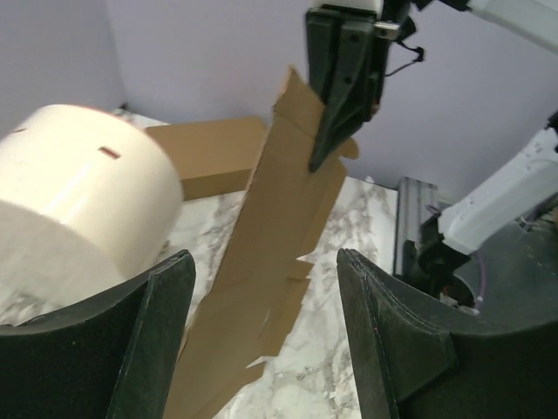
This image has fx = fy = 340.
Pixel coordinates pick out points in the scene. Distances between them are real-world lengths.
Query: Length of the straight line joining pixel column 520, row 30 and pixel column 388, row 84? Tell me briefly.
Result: Roughly 0.394 metres in a straight line.
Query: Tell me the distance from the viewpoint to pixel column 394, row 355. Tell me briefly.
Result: Around 0.078 metres.
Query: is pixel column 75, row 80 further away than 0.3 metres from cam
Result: yes
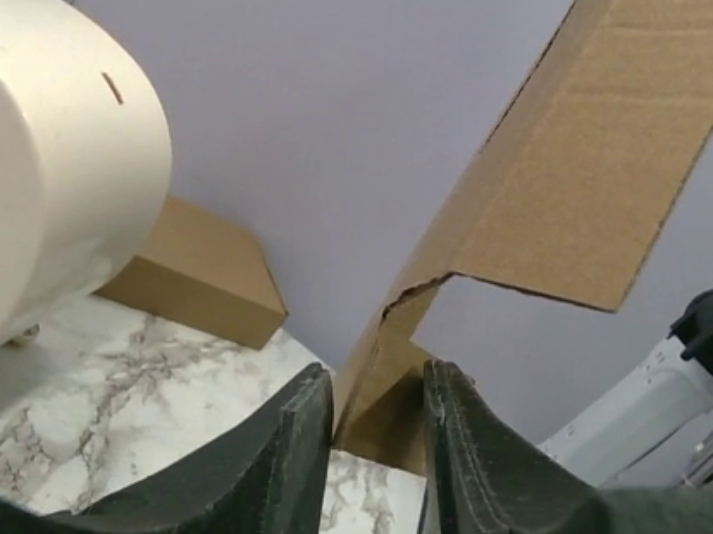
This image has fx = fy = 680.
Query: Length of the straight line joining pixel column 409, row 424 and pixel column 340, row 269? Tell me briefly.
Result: Roughly 0.786 metres in a straight line.
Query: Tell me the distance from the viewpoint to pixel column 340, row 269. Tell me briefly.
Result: Around 0.933 metres.
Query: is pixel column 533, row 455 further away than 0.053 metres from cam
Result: yes
